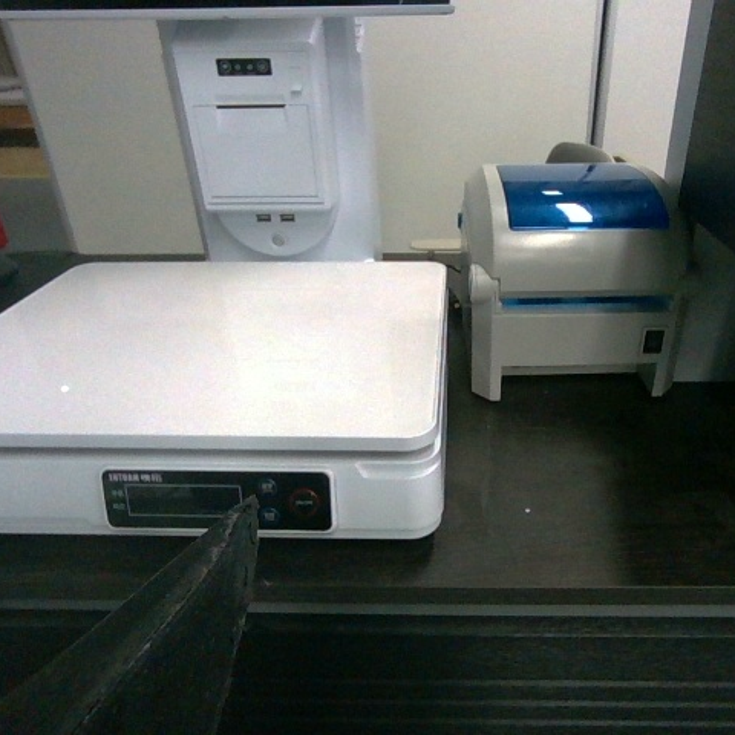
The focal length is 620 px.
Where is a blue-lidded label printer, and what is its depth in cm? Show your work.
Location: (581, 276)
Edges: (466, 284), (685, 276)
Span in pixels = sqrt((685 - 466)^2 + (284 - 276)^2) = 219 px
Actual span: about 17.1 cm
Distance = focal length * actual span / span in pixels = 620 * 17.1 / 219 = 48.4 cm
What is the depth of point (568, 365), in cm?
53.1
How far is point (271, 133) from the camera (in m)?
0.562
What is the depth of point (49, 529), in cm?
36.9
